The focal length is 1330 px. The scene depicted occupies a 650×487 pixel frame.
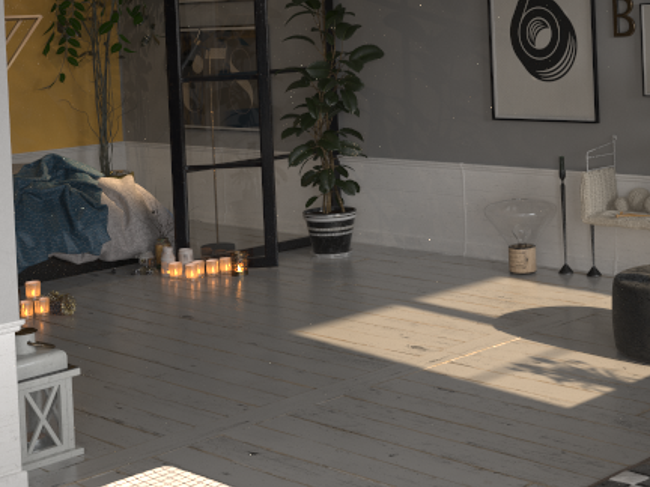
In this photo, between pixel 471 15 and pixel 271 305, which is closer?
pixel 271 305

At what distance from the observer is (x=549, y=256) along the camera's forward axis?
8.10 meters

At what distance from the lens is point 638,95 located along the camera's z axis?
7436 mm

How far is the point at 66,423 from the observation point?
5145mm

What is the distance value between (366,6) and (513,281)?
92.7 inches

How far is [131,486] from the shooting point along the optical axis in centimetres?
244

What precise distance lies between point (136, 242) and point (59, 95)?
2.64 m

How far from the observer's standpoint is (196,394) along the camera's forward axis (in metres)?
5.87

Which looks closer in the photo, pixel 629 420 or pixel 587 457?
pixel 587 457

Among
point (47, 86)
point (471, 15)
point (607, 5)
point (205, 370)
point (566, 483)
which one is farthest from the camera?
point (47, 86)

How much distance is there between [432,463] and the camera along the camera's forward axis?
4812mm

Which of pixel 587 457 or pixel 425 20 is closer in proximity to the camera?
pixel 587 457

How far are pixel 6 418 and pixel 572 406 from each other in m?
2.13

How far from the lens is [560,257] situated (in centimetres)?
804

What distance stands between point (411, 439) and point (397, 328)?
1747mm

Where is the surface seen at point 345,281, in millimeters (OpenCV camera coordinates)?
(124, 221, 8019)

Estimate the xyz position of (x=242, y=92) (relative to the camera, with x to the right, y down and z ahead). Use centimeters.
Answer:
(-52, -95, 839)

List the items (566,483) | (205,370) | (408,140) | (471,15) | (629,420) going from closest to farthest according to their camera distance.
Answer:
(566,483) < (629,420) < (205,370) < (471,15) < (408,140)

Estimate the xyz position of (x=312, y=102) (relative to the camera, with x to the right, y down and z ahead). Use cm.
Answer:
(-8, -89, 849)

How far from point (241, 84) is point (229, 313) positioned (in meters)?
1.70

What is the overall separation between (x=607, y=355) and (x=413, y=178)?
3.07m

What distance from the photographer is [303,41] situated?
9.09 meters

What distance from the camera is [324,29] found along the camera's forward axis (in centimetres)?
920
